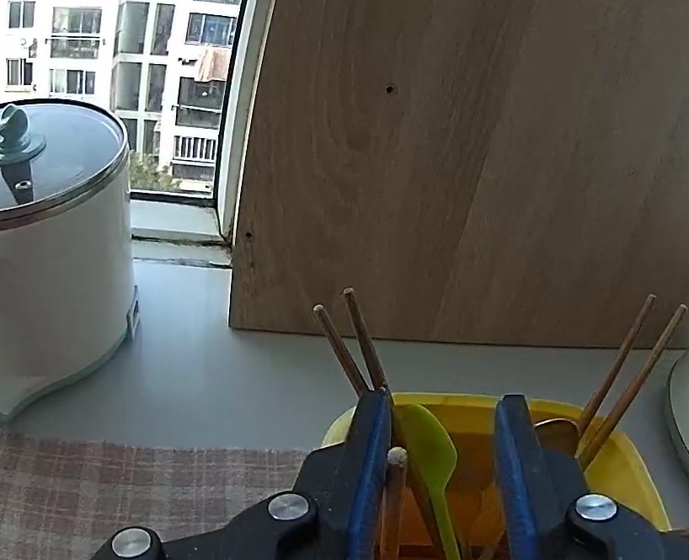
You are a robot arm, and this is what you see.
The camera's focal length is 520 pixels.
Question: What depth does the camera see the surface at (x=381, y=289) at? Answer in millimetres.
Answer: around 421 millimetres

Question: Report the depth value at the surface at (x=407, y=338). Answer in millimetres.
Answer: around 450 millimetres

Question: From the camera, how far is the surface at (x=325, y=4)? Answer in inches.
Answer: around 12.0 inches

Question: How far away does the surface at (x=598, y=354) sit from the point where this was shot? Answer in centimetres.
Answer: around 49.0 centimetres

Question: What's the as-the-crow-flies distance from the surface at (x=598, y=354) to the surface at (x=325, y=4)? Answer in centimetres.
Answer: around 42.3 centimetres

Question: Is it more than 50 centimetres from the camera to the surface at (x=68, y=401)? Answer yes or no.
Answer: no

